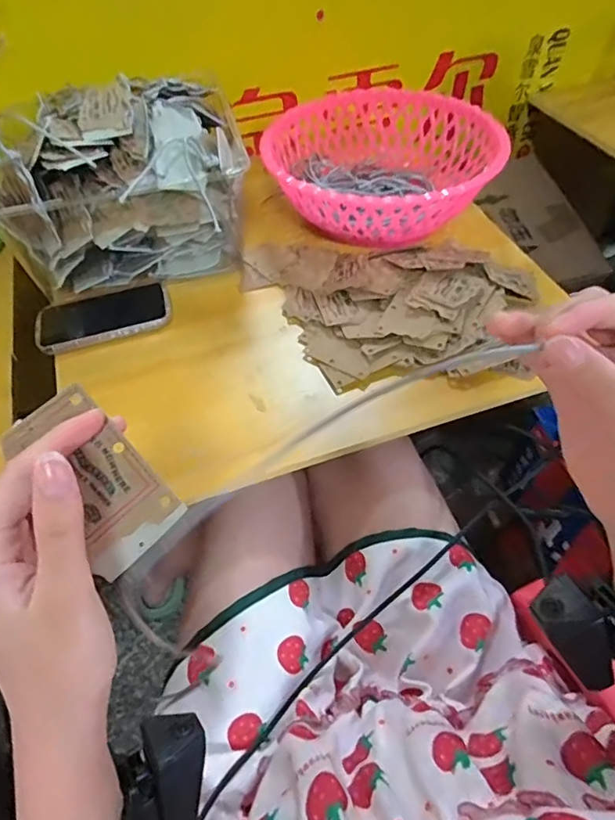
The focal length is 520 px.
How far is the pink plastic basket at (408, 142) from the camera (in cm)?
71.2
